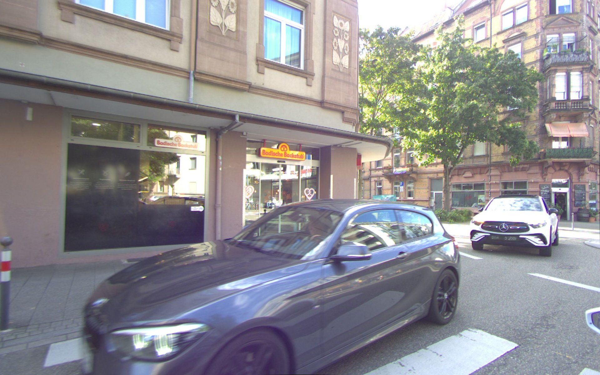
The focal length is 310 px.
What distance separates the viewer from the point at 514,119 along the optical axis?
2563cm

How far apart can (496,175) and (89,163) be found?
96.1 ft

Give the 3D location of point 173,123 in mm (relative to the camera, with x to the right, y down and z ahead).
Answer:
(-2983, -1486, 7154)

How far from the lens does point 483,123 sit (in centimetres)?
2295

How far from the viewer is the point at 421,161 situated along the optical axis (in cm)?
2739

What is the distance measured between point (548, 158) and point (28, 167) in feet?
97.1

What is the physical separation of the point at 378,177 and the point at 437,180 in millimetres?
7878

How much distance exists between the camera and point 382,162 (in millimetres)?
37563

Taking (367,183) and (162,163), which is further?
(367,183)

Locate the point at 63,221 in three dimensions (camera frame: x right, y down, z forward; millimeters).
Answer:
(-4683, 588, 6026)

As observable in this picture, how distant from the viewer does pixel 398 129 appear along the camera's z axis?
60.0 feet

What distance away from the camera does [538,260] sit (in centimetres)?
794

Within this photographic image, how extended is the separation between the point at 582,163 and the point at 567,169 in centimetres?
102

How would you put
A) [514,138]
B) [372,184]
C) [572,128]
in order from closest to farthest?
[514,138]
[572,128]
[372,184]

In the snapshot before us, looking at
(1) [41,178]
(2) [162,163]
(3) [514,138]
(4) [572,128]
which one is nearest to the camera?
(1) [41,178]

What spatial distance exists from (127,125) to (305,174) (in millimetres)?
9697

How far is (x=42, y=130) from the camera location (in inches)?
231

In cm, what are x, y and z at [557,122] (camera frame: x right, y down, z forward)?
(1957, -499, 2361)

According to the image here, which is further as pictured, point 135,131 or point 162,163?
point 162,163

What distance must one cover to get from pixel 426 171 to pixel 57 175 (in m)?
32.0

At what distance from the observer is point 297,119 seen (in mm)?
7603

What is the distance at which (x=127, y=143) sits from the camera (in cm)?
663

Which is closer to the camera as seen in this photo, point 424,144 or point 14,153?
point 14,153
